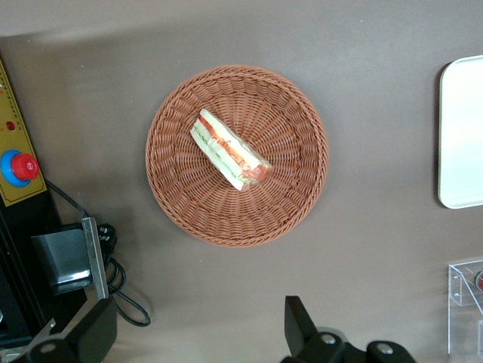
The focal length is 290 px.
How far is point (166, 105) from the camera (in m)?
0.444
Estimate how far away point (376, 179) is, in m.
0.542
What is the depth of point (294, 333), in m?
0.127
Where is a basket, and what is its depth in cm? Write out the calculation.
Position in the image: (260, 105)
Endpoints: (172, 91), (300, 220)
Size in the image = √((300 − 172)² + (220 − 91)²) = 182 px
Actual size ≈ 29.1 cm
Depth = focal length × actual size / size in the image = 290 × 29.1 / 182 = 46.4 cm
